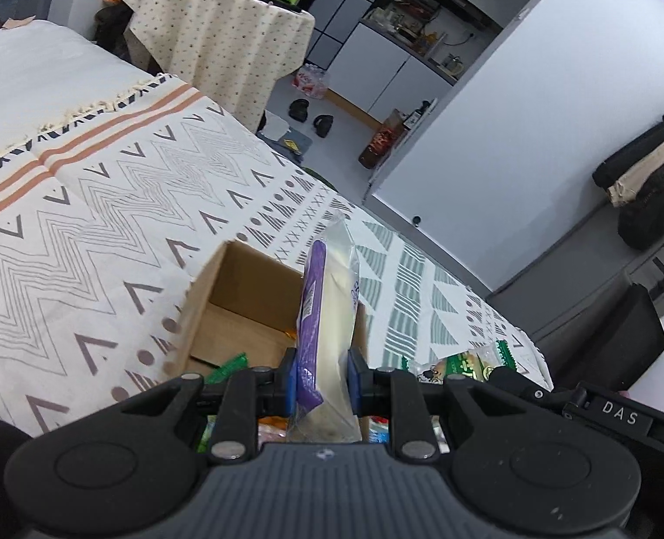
Does pixel (375, 160) or pixel (161, 260) sit farther from the camera? Pixel (375, 160)
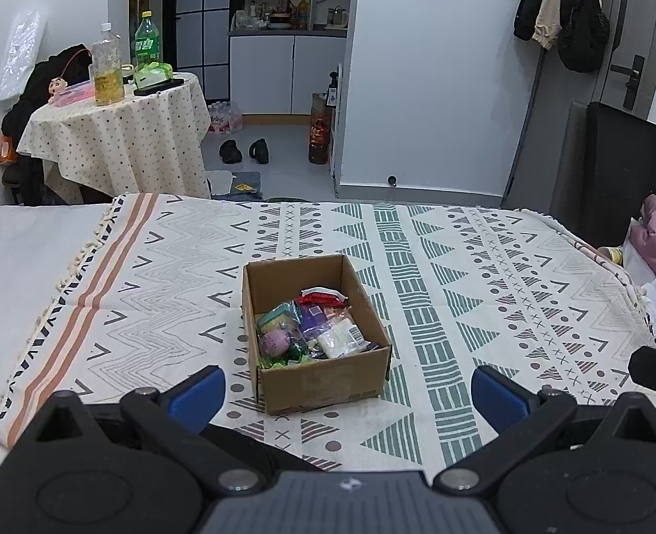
Does pixel (301, 194) or pixel (178, 350) sit farther from the camera? Pixel (301, 194)
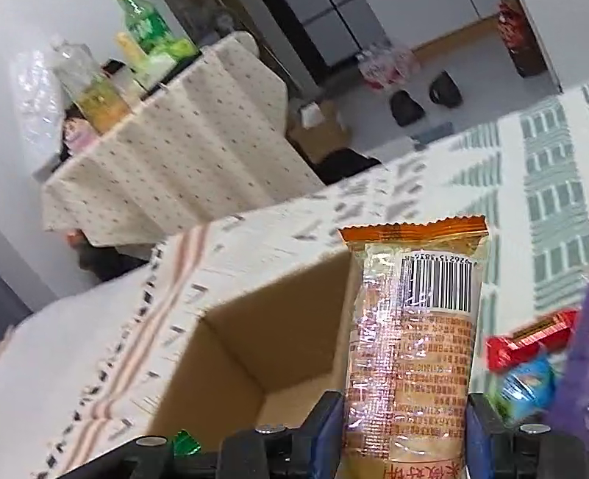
Does pixel (10, 234) or pixel (189, 366) sit farther from the camera? Pixel (10, 234)
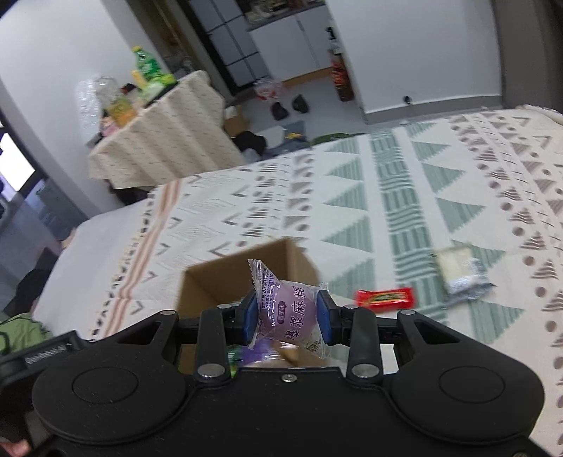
Does pixel (353, 126) or pixel (457, 46) sit farther from the camera? Pixel (353, 126)
